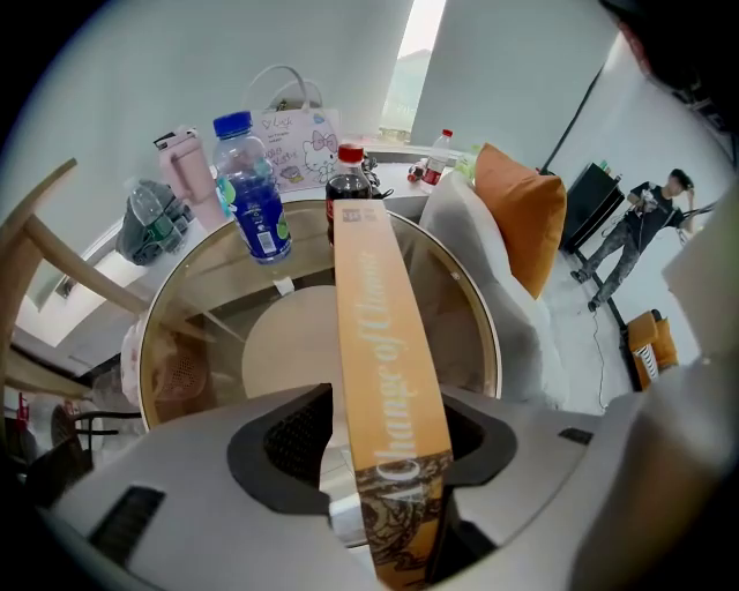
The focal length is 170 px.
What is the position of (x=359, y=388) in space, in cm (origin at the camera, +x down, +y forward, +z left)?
(3.6, 6.3, 0.5)

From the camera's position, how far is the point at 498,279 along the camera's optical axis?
0.271 meters

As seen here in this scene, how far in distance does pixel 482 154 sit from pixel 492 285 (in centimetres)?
40.1

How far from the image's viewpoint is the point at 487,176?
0.309m

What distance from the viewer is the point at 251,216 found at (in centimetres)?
17.7

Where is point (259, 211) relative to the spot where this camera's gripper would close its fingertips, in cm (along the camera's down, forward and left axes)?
(-15.8, 6.8, 14.5)

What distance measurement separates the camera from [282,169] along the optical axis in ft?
1.207

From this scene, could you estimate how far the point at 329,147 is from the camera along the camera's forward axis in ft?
1.329

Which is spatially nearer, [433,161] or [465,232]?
[465,232]

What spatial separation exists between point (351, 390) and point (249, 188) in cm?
22.2

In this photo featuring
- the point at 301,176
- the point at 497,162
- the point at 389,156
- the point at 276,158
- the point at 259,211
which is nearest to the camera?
the point at 259,211

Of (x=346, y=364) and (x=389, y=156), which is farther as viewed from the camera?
(x=389, y=156)

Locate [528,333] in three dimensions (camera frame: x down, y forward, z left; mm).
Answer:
(58, 224, -254)

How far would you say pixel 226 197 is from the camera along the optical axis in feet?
0.495

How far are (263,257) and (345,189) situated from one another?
154 mm

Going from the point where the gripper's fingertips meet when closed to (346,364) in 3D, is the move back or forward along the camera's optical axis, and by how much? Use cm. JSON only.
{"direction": "back", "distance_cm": 4.3}

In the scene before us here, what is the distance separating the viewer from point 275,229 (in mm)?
213

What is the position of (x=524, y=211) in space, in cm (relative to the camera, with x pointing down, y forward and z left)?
(-15.0, 22.9, -26.9)

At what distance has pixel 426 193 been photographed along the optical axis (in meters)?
0.559

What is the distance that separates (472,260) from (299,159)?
1.619ft

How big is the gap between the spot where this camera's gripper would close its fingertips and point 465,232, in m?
0.312

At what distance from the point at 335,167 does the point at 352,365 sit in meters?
0.582

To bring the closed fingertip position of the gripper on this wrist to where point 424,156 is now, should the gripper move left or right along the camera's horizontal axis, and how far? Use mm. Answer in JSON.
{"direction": "right", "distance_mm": 233}

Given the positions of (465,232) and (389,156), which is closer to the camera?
(465,232)

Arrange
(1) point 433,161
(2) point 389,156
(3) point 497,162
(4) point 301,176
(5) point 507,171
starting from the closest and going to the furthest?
(5) point 507,171
(3) point 497,162
(4) point 301,176
(1) point 433,161
(2) point 389,156

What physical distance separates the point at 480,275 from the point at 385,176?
0.537m

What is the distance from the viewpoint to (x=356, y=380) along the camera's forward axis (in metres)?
0.065
